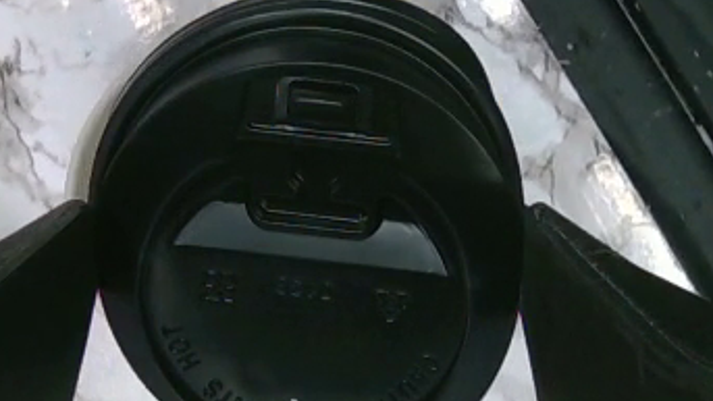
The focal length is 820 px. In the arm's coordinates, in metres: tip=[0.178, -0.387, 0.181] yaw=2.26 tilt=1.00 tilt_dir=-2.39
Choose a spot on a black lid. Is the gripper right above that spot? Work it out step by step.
Black lid: at (306, 181)
Where the gripper would land: (307, 226)
Error right in the picture ≈ 0.001 m
Error up in the picture ≈ 0.008 m
Picture right, in the arm's axes = (cos(yaw), sin(yaw)) = (cos(2.26), sin(2.26)) = (-0.636, 0.772)
Picture up, in the arm's axes = (-sin(yaw), cos(yaw)) = (-0.772, -0.636)
Move = error right × picture right + error up × picture up = 0.001 × (-0.636, 0.772) + 0.008 × (-0.772, -0.636) = (-0.007, -0.004) m
New position = tip + move = (0.178, -0.387) + (-0.007, -0.004) = (0.171, -0.391) m
Length of the move = √((-0.007)² + (-0.004)²) = 0.008 m
Lined up (within 0.02 m)? 0.008 < 0.02, so yes
